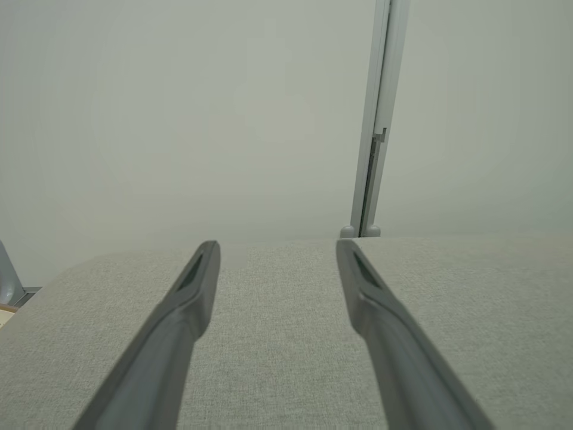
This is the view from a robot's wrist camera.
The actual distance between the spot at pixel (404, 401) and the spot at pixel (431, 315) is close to 28.9 cm.
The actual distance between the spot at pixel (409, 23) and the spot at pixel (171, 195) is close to 69.0 cm.
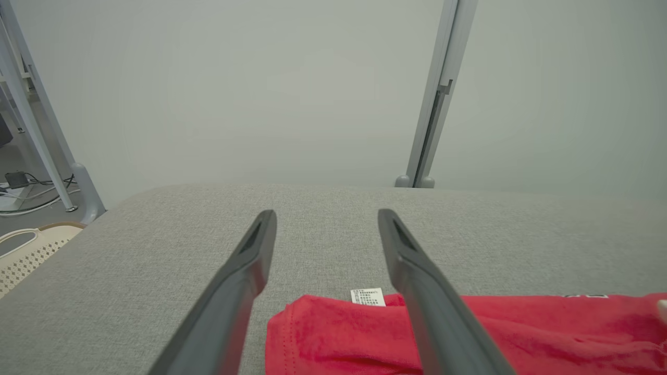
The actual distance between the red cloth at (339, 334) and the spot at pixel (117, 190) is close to 91.8 cm.
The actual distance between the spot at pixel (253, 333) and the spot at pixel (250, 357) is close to 1.9 cm.
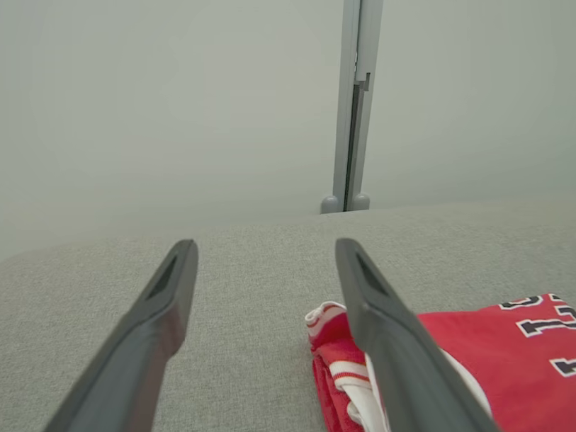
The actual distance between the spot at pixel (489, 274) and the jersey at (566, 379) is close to 14.6 cm.
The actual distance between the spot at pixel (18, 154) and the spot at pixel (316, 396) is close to 74.2 cm.
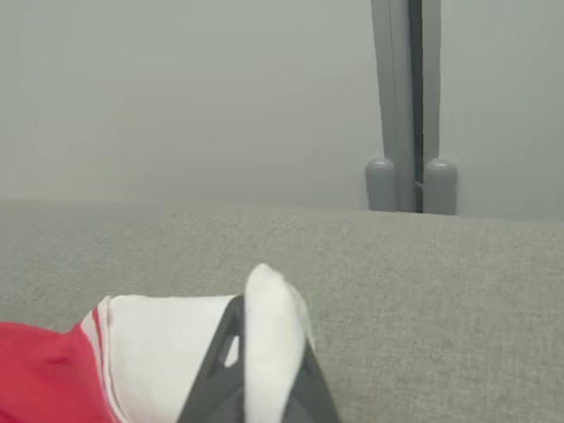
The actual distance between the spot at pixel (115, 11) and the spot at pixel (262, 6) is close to 22.4 cm.
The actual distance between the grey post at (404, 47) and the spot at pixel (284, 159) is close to 21.8 cm.
